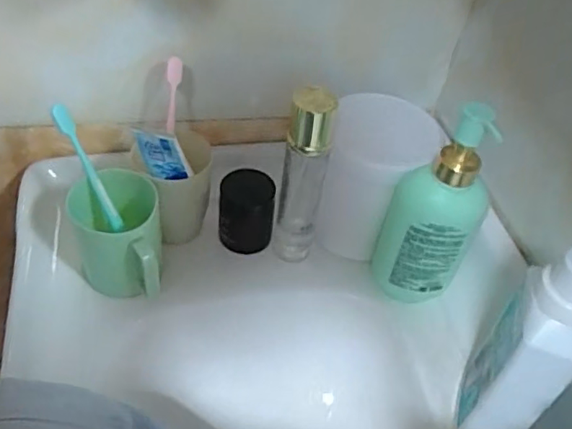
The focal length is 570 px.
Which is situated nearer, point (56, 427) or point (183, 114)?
point (56, 427)

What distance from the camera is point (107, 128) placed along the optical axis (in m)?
0.615

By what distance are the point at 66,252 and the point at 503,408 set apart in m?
0.414

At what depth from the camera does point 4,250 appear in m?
0.725

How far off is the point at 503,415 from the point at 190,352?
0.296 metres

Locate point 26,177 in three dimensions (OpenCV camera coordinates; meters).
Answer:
(-0.276, -0.039, 0.605)

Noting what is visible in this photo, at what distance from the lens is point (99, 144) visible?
0.633m

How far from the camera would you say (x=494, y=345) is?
0.465m

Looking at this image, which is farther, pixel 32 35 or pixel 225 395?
pixel 225 395

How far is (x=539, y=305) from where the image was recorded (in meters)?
0.377

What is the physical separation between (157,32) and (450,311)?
399 mm

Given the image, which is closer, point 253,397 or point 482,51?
point 253,397

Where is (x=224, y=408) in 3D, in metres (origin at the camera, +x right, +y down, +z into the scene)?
(-0.062, 0.196, 0.579)

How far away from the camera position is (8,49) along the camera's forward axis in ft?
1.718

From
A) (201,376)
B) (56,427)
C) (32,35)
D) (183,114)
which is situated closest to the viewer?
(56,427)

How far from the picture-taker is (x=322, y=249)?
0.614 metres

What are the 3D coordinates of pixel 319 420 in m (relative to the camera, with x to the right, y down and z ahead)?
(0.034, 0.209, 0.580)

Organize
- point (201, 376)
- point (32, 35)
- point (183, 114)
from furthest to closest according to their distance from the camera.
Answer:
point (183, 114) > point (201, 376) > point (32, 35)

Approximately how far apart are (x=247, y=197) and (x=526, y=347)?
30.4cm

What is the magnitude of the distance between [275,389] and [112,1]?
1.340ft

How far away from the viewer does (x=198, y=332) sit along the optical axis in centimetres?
57.4

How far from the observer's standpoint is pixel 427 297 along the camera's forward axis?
55.9 cm

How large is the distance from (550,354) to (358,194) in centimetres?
23.8
